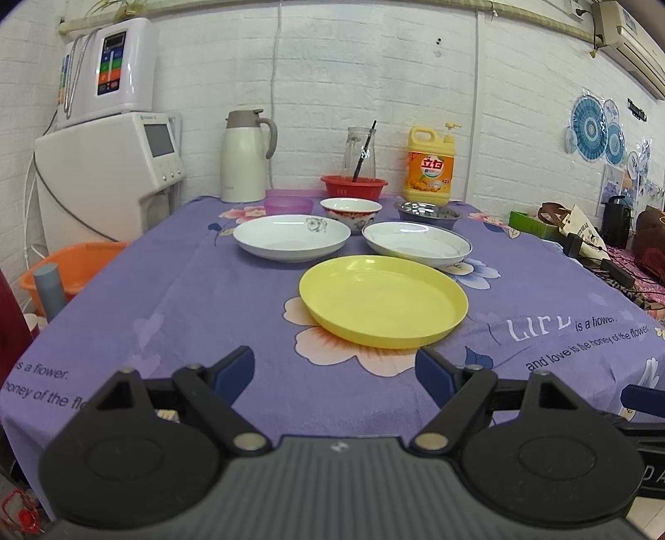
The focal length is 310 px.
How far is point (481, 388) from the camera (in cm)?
8.4
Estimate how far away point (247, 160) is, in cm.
74.9
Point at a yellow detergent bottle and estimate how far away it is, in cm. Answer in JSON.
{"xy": [428, 180], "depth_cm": 86.7}
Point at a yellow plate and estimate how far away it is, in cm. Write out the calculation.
Location: (384, 302)
Edges: (300, 294), (467, 310)
Apparent span = √((467 − 300)² + (310 − 294)²) = 168 px
True span ≈ 17.4 cm
Distance = focal length × true span / apparent span = 310 × 17.4 / 168 = 32.1 cm
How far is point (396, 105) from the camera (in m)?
0.86
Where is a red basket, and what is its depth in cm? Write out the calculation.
Location: (365, 188)
Edges: (325, 185), (381, 190)
Apparent span = √((381 − 325)² + (190 − 185)²) = 56 px
True span ≈ 14.9 cm
Distance = focal length × true span / apparent span = 310 × 14.9 / 56 = 82.5 cm
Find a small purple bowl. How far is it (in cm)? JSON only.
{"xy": [275, 205], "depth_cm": 57.5}
